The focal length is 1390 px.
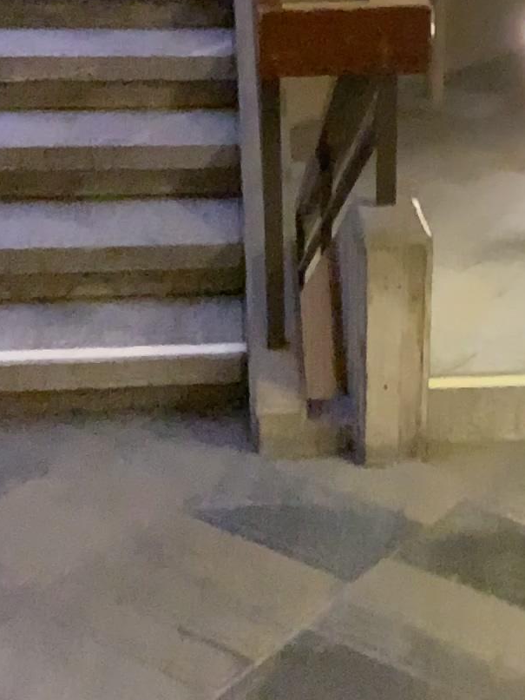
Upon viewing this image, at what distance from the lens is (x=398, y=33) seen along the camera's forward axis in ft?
8.41

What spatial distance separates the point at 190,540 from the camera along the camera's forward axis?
8.75 ft

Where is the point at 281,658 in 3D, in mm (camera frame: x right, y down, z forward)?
(32, 509, 2322)

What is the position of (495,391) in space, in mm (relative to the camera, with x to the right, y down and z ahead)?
(531, 94, 3140)

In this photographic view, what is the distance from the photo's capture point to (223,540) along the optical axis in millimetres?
2662

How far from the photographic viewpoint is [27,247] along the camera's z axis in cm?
341

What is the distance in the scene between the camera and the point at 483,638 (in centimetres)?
235

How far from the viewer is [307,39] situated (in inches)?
102

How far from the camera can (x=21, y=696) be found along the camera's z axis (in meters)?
2.26

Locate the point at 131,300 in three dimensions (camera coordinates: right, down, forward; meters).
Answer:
(-0.31, -0.12, 3.34)

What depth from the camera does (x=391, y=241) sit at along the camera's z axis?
271 cm

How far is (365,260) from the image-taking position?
2.73 meters
